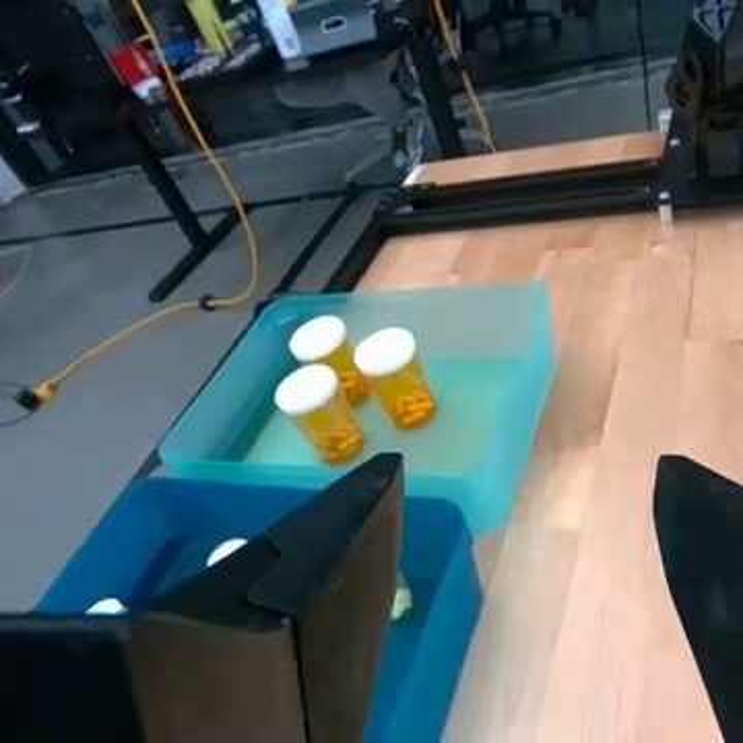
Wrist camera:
Prompt: What is the forward (approach-axis) distance from the jaw tips to the small medicine bottle near (308, 395)?
A) 73.7 centimetres B) 34.3 centimetres C) 16.0 centimetres
Response: B

Prompt: How far the fingers are from the white cap near (382, 353)?
A) 23.6 centimetres B) 38.3 centimetres C) 62.2 centimetres
Response: B

Prompt: If the gripper moves 24 centimetres in the direction it points, is it still short of the teal bin near (483, 331), or not?
A) Yes B) No
Response: A

Prompt: The small medicine bottle near (308, 395): left or right of the hand?
A) right B) left
Response: B

